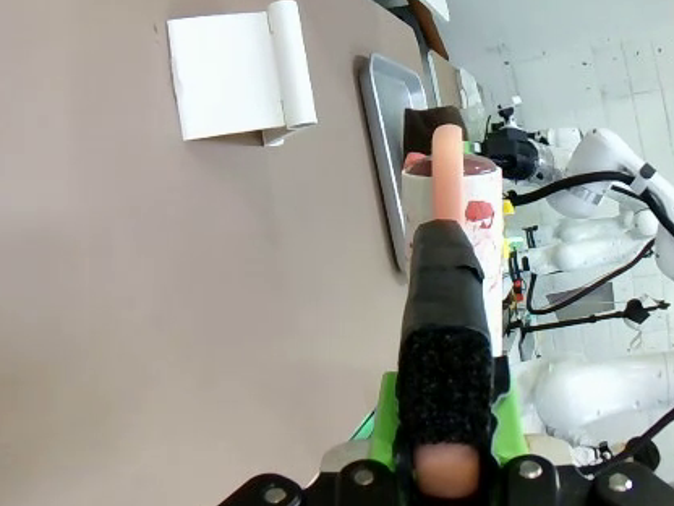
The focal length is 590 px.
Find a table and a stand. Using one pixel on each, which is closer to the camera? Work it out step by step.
Table: at (46, 224), depth ≈ 30.4 cm
Stand: at (230, 75), depth ≈ 46.1 cm
Compare the depths: 30.4 < 46.1
Answer: table
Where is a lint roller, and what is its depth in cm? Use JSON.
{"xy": [294, 65], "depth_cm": 46.9}
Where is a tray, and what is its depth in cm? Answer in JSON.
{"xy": [381, 141], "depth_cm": 84.6}
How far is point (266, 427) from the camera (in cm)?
48.5
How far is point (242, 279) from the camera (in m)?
0.497
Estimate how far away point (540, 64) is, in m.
3.662
